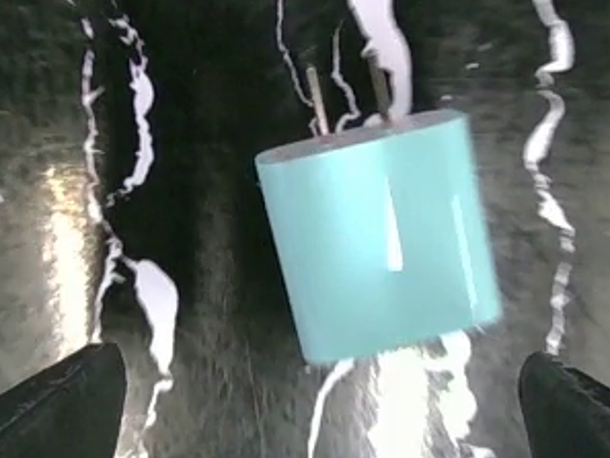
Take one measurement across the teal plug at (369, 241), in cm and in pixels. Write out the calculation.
Real size ≈ 4.2 cm
Opposite edges: (279, 262), (483, 215)
Size in pixels = √((483 - 279)² + (262 - 215)²) = 209 px
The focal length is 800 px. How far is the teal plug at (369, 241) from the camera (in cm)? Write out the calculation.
Depth = focal length × real size / size in pixels = 800 × 4.2 / 209 = 16.1 cm
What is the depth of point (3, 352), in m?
0.18
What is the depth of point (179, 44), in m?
0.17
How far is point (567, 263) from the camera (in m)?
0.19
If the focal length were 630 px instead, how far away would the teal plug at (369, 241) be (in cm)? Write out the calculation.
Depth = focal length × real size / size in pixels = 630 × 4.2 / 209 = 12.7 cm
